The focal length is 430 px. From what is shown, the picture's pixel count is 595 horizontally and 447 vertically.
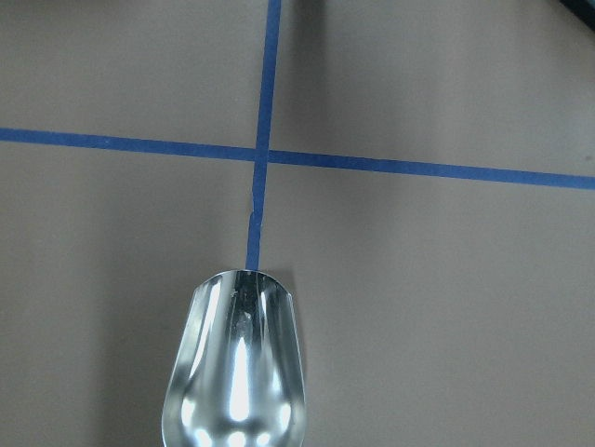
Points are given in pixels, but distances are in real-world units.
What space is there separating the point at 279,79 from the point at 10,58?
20.7 centimetres

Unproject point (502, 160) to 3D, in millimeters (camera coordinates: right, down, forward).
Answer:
(162, -49, 341)

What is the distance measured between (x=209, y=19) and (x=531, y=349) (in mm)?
363

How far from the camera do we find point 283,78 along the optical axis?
1.102ft

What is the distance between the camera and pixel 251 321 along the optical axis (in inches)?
12.41

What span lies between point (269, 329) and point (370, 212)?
11.8cm

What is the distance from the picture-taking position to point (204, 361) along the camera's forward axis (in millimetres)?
307

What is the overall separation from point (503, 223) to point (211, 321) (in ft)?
0.782

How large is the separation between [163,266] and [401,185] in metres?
0.196

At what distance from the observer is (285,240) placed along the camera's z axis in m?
0.335

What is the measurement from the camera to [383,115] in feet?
1.110

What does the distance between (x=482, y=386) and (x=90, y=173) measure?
348 millimetres

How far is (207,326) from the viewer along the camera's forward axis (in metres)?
0.313

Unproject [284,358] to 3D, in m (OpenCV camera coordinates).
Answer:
(-0.011, 0.101, 0.316)

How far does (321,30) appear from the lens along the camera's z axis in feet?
1.106

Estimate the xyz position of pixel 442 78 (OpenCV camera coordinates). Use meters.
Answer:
(0.114, -0.113, 0.340)

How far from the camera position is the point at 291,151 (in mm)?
336

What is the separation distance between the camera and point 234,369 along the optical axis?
0.307 m
